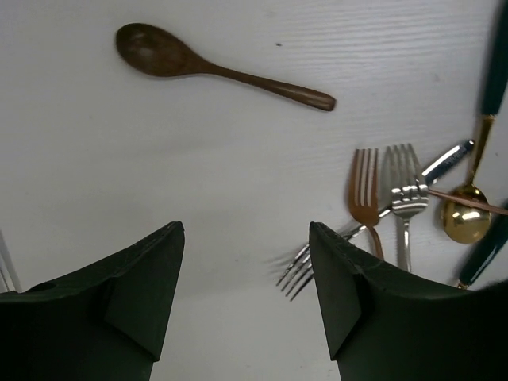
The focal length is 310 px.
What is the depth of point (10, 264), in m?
0.273
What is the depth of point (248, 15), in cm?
21.9
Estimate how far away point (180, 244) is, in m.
0.150
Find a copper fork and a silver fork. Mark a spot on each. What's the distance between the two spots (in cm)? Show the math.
Copper fork: at (362, 194), depth ≈ 24.8 cm
Silver fork: at (409, 196), depth ≈ 24.3 cm
Difference across the image ≈ 3.6 cm
Depth difference = 24.8 - 24.3 = 0.5 cm
Straight-line distance = sqrt(difference across the image^2 + depth difference^2) = sqrt(3.6^2 + 0.5^2) = 3.6 cm
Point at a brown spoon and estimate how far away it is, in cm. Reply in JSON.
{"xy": [148, 48], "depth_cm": 20.7}
